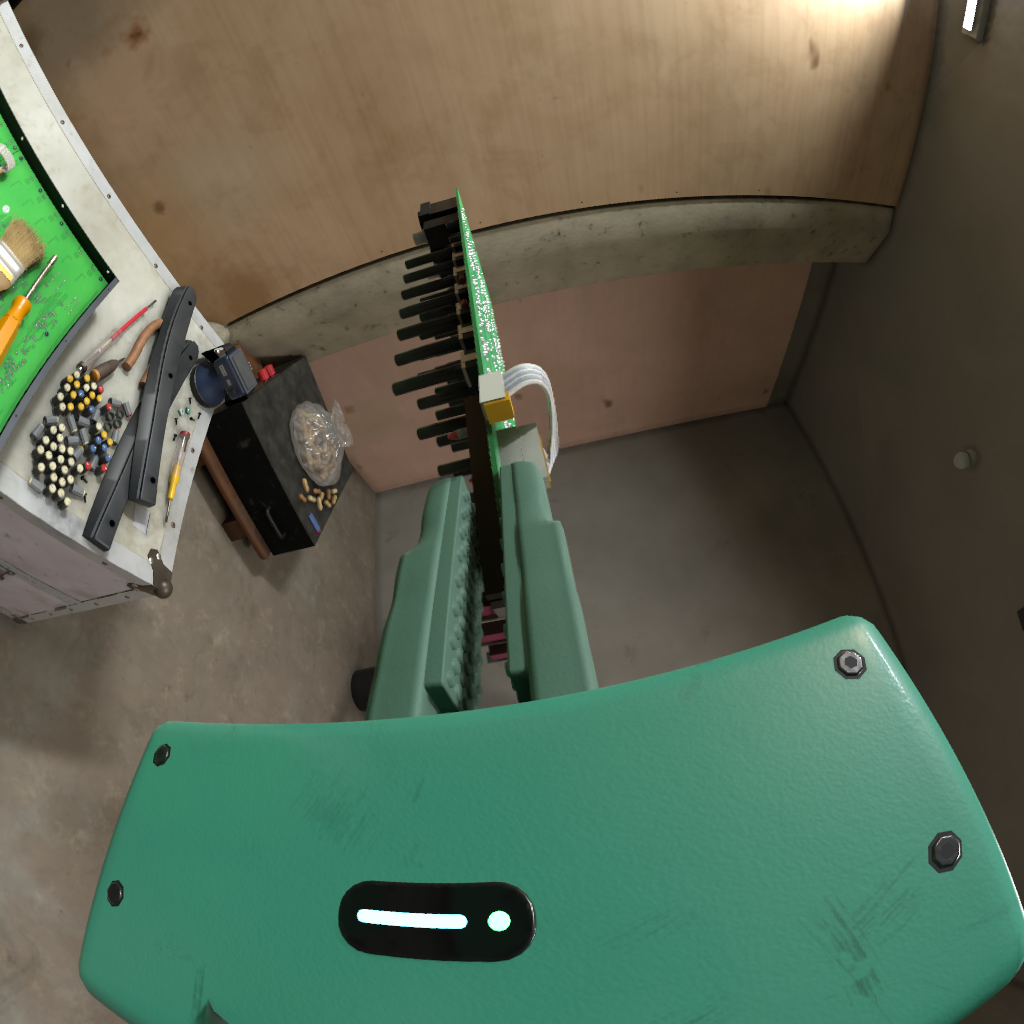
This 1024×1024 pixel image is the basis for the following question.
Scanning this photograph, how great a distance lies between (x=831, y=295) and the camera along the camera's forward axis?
162.5 cm

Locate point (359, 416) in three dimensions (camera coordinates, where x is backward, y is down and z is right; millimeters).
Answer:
(-2045, -459, -732)

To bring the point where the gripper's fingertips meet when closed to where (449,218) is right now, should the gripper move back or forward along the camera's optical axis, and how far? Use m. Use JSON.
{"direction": "forward", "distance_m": 0.106}

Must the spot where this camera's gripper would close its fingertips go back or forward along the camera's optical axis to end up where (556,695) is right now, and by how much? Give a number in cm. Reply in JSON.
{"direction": "back", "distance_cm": 8.5}

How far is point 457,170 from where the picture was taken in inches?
37.24

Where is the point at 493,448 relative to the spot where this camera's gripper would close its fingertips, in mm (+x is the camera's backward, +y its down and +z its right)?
(16, -6, 2)

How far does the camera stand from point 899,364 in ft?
4.33

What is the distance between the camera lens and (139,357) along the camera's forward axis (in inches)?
16.23

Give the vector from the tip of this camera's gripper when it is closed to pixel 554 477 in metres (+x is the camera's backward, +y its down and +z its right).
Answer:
(-2.286, -0.175, 0.238)

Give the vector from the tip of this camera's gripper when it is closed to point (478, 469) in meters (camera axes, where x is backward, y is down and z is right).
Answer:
(0.007, -0.001, -0.003)

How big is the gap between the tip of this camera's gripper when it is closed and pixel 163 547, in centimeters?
50.4

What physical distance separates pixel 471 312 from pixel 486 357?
0.02m

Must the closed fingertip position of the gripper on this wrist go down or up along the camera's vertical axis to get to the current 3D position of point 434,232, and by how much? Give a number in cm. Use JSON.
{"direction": "up", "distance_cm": 17.0}

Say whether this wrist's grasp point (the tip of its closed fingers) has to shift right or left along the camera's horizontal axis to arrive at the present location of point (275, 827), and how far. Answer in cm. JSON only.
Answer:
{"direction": "left", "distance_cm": 2.0}

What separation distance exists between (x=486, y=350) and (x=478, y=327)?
0.036ft

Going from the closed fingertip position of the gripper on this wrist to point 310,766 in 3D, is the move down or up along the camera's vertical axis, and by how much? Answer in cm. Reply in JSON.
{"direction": "down", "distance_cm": 4.3}

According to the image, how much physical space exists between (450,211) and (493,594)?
10.61 inches

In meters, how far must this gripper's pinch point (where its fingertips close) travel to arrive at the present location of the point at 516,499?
0.04

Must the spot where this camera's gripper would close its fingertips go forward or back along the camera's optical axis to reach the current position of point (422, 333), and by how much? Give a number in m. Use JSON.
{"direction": "forward", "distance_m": 0.050}

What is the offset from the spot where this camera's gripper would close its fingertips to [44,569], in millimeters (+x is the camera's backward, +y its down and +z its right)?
(-186, 82, -562)
